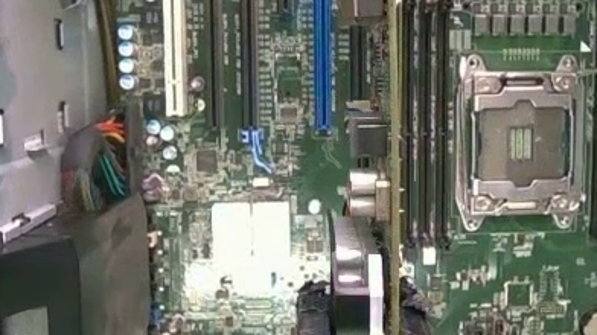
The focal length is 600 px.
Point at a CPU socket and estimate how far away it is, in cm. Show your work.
Position in the image: (520, 119)
Edges: (519, 72), (519, 213)
Span in pixels = 213 - 72 = 141 px
Actual span ≈ 8.3 cm
Distance from the camera = focal length · actual span / span in pixels = 600 · 8.3 / 141 = 35.3 cm
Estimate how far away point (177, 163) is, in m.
0.343
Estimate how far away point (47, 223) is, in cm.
24.9
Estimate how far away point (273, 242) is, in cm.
34.6
